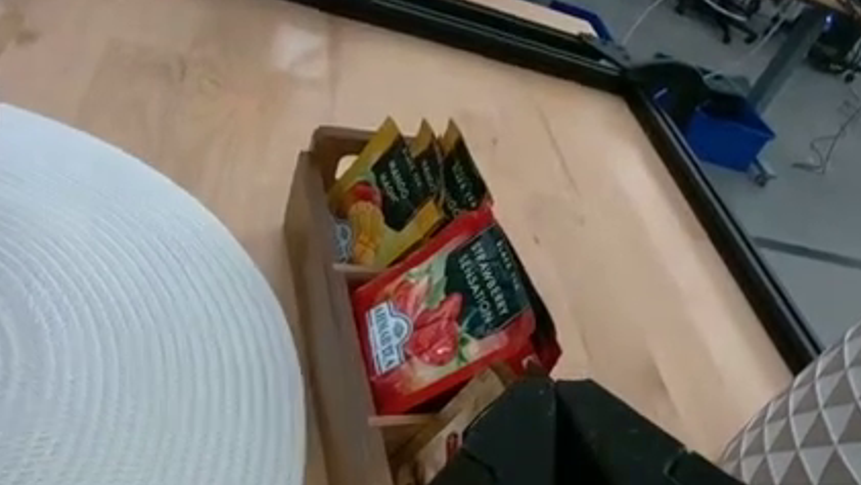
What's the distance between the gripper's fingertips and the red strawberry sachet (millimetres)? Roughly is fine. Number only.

140

